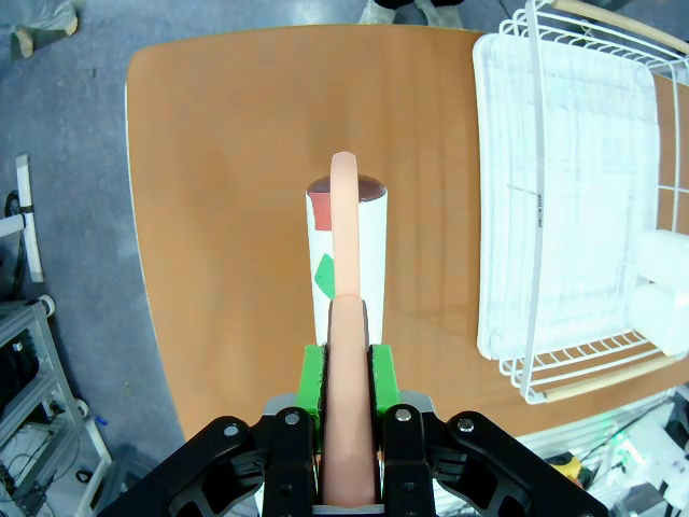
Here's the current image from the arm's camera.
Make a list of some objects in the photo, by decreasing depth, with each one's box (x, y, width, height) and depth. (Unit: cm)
- grey metal frame: [0, 302, 84, 215]; 125.4 cm
- white wire dish rack: [474, 0, 215, 404]; 42.5 cm
- white cup: [306, 174, 82, 171]; 17.1 cm

